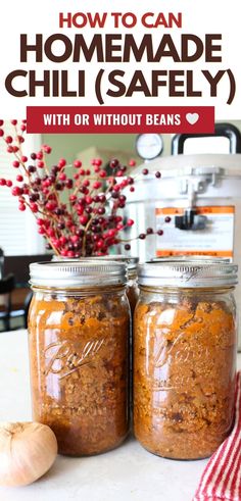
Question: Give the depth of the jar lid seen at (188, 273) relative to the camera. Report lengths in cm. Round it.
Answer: about 57 centimetres

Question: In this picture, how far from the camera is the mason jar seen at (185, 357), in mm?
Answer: about 576 millimetres

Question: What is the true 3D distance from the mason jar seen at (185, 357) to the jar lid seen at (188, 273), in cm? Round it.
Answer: about 7 centimetres

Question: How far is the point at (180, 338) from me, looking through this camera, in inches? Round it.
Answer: about 23 inches

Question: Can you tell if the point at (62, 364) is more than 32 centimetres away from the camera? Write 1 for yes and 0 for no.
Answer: 1

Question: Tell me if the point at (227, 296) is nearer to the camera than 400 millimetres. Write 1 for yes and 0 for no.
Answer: 0

